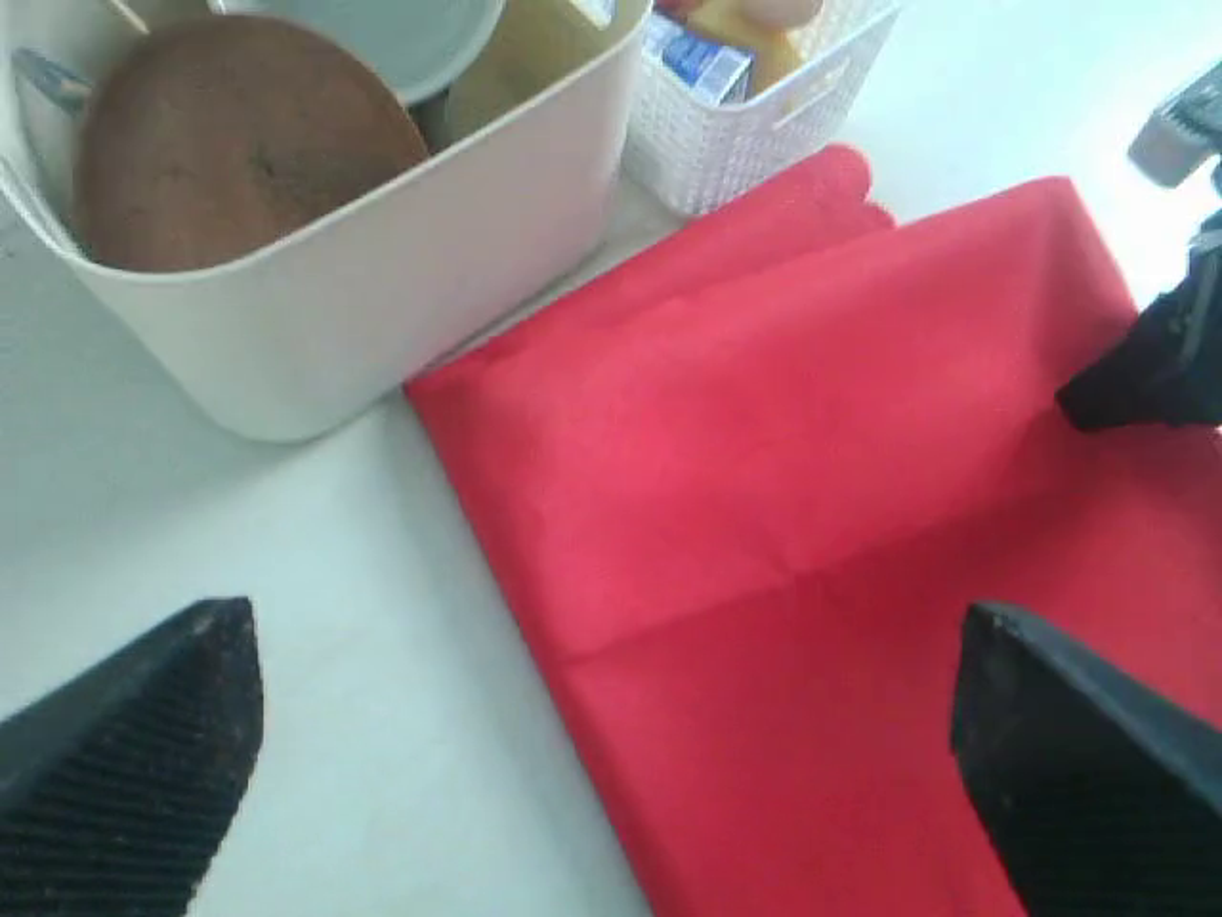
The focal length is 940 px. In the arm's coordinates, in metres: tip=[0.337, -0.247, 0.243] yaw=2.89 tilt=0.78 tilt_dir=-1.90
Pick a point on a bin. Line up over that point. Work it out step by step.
Bin: pixel (384, 287)
Going straight down, the gripper lands at: (560, 780)
Error right in the image ~ -0.071 m
Error up in the image ~ 0.170 m
Image right, in the arm's axes = (cos(yaw), sin(yaw)) = (cos(2.89), sin(2.89)) = (-0.969, 0.249)
Image up, in the arm's axes = (-sin(yaw), cos(yaw)) = (-0.249, -0.969)
Move = error right * image right + error up * image up = -0.071 * (-0.969, 0.249) + 0.170 * (-0.249, -0.969) = (0.026, -0.182) m
New position = tip + move = (0.337, -0.247) + (0.026, -0.182) = (0.363, -0.429) m
Length of the move = sqrt(0.026**2 + (-0.182)**2) = 0.184 m
Lined up before the move (within 0.02 m)? 0.184 >= 0.02, so no
